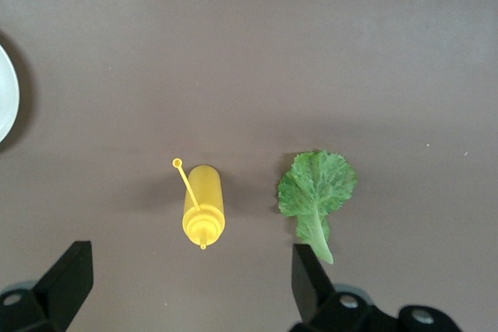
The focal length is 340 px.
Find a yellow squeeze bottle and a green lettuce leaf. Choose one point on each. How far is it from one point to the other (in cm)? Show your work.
Yellow squeeze bottle: pixel (204, 215), depth ≈ 36.8 cm
Green lettuce leaf: pixel (320, 180), depth ≈ 50.3 cm
Offset across the image ≈ 16.6 cm
Depth offset = 50.3 − 36.8 = 13.5 cm
Distance = √(offset across the image² + depth offset²) = √(16.6² + 13.5²) = 21.4 cm
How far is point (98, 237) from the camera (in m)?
0.528
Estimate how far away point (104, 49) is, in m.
0.465
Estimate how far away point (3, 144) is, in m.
0.489
